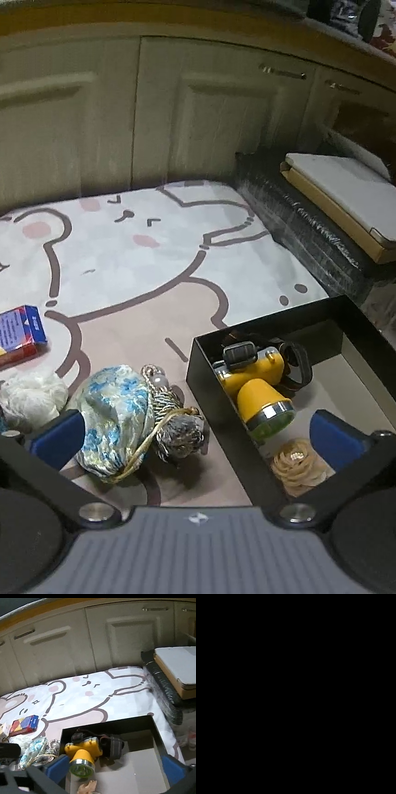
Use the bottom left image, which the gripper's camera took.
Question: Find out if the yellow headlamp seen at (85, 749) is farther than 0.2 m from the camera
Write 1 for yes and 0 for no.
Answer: 1

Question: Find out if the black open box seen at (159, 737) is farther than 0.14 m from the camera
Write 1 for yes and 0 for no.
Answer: 1

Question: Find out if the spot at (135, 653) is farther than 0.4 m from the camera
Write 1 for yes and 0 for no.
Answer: 1

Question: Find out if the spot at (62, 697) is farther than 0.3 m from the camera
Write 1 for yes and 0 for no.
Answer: 1

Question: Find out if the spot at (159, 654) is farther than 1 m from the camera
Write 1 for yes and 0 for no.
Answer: 0

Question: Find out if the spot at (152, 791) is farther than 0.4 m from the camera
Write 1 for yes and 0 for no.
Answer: 0

